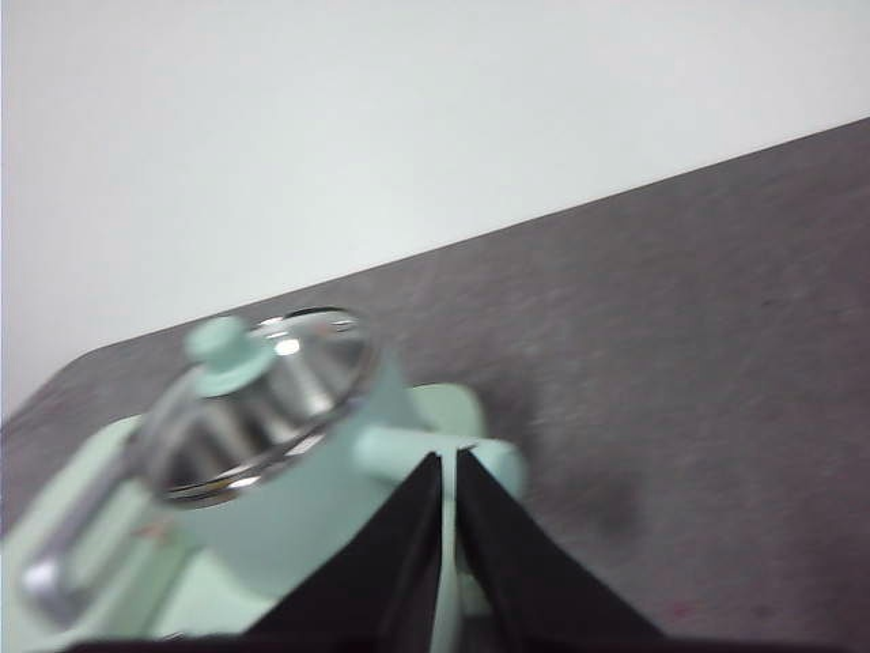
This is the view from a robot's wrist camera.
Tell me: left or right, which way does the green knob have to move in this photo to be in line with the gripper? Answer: right
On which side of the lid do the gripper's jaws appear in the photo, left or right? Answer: right
